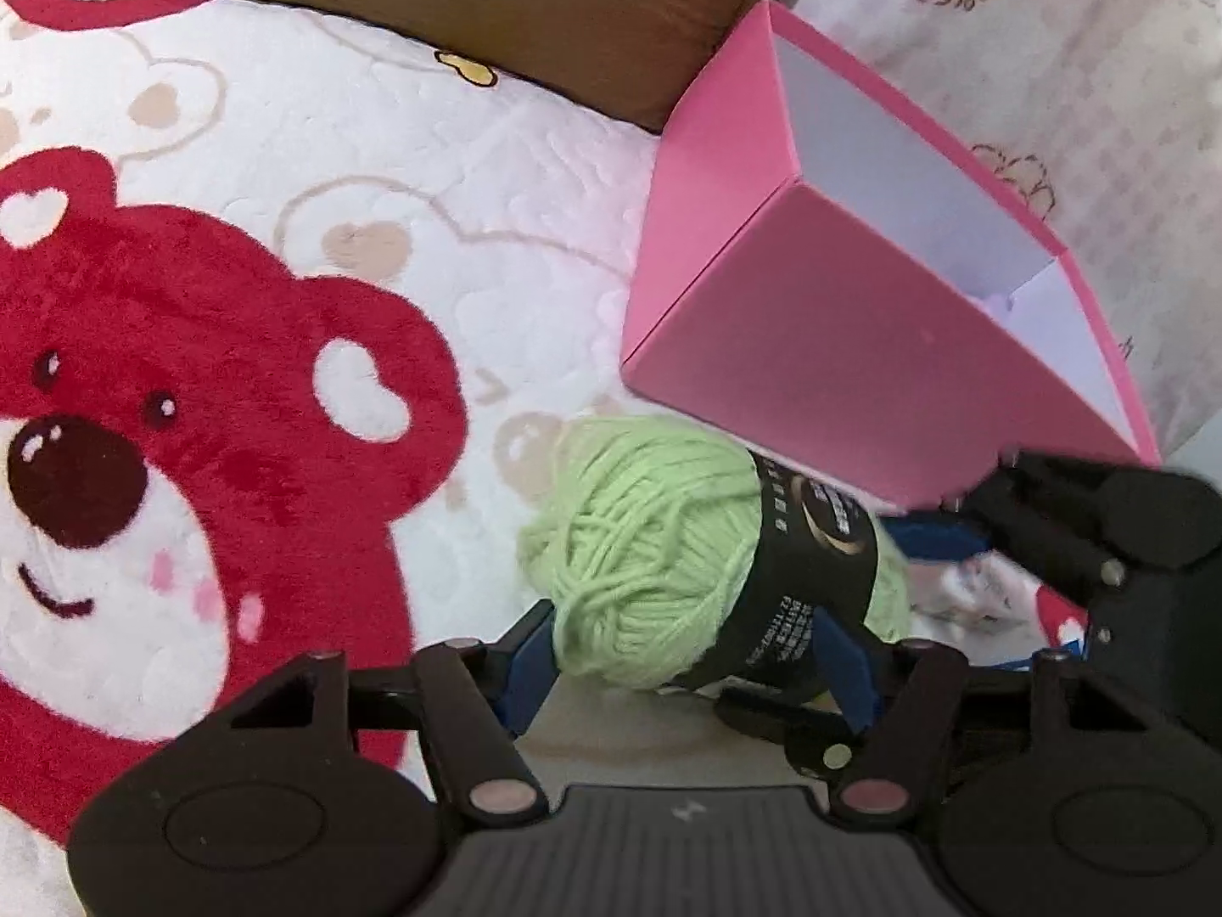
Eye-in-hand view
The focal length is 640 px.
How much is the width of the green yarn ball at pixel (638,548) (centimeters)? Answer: My estimate is 5.3cm.
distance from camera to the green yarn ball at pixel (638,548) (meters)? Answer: Roughly 0.146m from the viewpoint.
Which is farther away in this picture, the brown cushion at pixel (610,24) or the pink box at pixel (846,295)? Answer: The farther one is the brown cushion.
